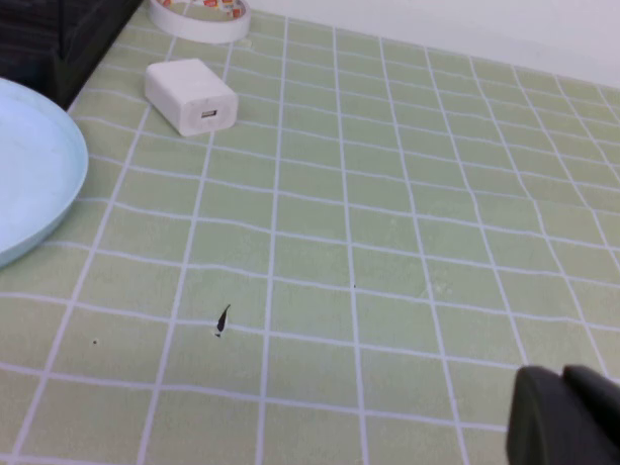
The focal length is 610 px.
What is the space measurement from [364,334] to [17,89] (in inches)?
10.74

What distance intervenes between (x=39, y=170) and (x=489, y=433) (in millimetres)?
297

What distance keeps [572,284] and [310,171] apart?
19.7 cm

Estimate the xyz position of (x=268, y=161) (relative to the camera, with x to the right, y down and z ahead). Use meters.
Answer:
(-0.030, -0.052, 0.445)

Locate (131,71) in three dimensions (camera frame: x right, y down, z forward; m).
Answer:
(-0.142, -0.129, 0.498)

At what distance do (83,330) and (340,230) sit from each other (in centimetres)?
17.2

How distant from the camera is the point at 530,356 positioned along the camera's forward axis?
35.5 cm

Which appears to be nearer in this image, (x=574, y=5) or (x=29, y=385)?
(x=29, y=385)

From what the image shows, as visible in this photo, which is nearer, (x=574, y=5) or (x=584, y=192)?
(x=584, y=192)

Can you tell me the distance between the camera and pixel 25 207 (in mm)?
351

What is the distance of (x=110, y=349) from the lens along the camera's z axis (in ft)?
0.966

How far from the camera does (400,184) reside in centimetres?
46.1

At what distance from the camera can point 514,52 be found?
2.267 ft

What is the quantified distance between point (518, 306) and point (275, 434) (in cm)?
18.6

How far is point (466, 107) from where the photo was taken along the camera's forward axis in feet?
1.925

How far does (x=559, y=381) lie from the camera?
106mm

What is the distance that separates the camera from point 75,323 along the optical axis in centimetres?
30.1

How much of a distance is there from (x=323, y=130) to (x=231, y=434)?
28.5 cm

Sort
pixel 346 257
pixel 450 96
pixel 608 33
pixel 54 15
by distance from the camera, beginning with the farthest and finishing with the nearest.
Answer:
pixel 608 33 > pixel 450 96 > pixel 54 15 > pixel 346 257

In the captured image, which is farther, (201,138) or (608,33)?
(608,33)

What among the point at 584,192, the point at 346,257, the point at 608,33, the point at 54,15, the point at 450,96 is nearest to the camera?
the point at 346,257

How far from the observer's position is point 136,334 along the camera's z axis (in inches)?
11.98

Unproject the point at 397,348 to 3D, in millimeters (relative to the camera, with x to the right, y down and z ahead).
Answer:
(48, 64, 336)
